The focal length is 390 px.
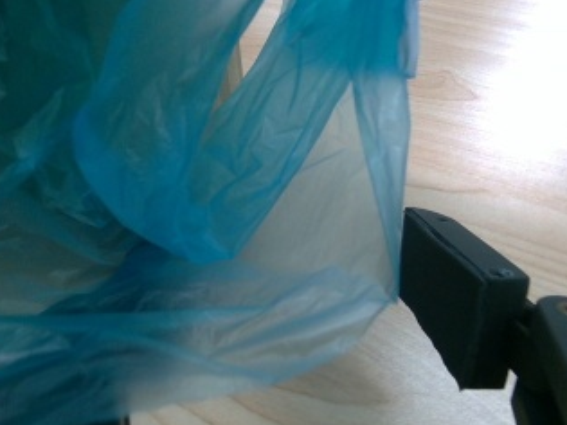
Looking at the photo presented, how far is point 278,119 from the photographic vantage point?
7.36 inches

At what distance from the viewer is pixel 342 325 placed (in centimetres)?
14.4

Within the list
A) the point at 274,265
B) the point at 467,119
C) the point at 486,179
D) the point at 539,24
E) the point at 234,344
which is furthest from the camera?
the point at 539,24

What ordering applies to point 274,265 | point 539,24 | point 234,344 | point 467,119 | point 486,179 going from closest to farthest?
point 234,344 < point 274,265 < point 486,179 < point 467,119 < point 539,24

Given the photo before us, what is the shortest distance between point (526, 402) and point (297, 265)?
4.28 inches

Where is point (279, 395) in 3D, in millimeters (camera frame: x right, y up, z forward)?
(-1, -64, 137)

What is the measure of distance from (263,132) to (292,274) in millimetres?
69

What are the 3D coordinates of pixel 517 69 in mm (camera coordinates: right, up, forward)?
(134, 82, 228)

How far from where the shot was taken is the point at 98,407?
12.2cm

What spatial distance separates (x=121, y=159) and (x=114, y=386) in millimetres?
94

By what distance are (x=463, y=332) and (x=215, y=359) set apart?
9.1 centimetres

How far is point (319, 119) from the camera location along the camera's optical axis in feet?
0.61

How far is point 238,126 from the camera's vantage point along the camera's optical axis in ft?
0.61

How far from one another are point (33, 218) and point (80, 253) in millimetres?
30

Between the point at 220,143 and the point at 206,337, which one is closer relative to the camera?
the point at 206,337

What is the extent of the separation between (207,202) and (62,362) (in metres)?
0.08

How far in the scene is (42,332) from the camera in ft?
0.45

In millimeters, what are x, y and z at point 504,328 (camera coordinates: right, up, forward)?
(38, -20, 69)

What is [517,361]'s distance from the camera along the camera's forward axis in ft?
0.22

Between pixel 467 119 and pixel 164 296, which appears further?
pixel 467 119

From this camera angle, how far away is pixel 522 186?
18.4 centimetres

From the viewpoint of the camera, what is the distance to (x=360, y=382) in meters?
0.14

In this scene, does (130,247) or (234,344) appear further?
(130,247)
